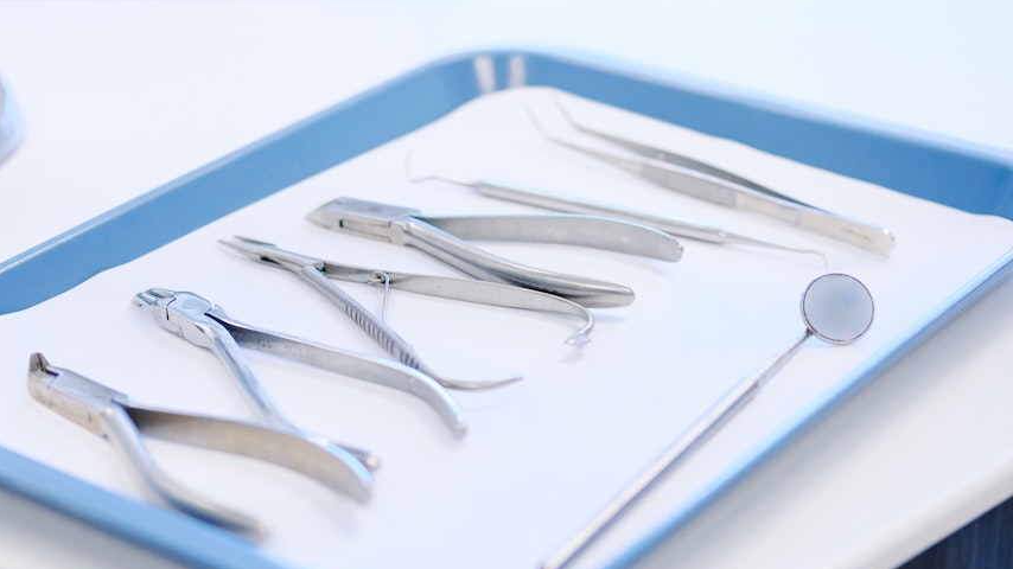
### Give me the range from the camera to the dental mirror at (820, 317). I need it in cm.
60.6 centimeters

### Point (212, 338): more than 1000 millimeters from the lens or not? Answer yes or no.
no

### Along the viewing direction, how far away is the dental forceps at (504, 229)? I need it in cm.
67.6 centimeters

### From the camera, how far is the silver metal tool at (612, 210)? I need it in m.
0.689 meters

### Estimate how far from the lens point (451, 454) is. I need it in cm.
56.8 centimeters

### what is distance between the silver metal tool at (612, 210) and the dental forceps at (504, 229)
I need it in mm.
42 millimeters

